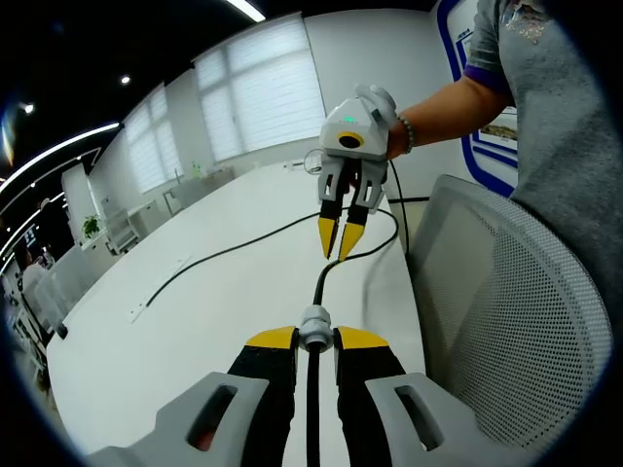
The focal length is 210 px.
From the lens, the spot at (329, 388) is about 19.0 cm away.
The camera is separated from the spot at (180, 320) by 31.8 cm.
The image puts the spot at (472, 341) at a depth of 15.6 cm.
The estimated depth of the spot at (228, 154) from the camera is 271.2 cm.
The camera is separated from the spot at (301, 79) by 203.1 cm.
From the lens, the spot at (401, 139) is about 26.3 cm away.
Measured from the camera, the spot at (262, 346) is 8.2 cm away.
